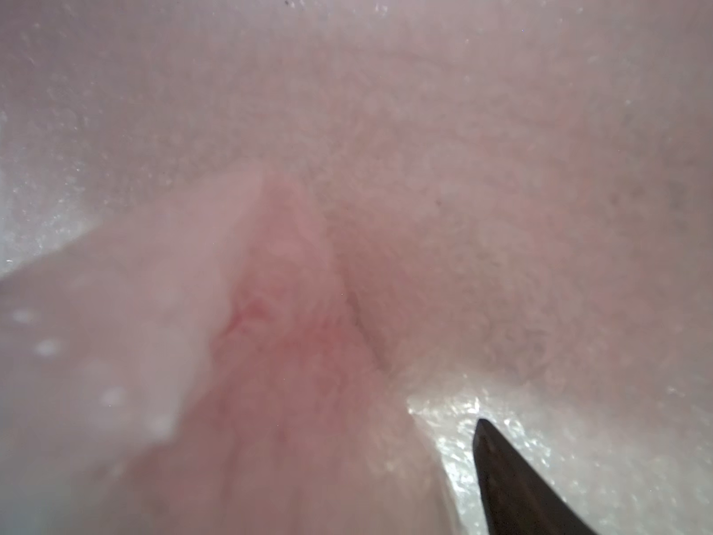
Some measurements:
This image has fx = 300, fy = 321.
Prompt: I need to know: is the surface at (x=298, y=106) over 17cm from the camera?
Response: Nope.

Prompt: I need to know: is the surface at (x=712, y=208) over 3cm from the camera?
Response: Yep.

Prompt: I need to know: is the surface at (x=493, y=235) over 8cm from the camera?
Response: Yep.

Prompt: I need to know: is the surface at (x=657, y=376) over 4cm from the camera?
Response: Yep.

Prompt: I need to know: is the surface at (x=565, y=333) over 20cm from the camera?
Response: Nope.

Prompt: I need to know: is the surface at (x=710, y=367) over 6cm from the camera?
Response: Yep.

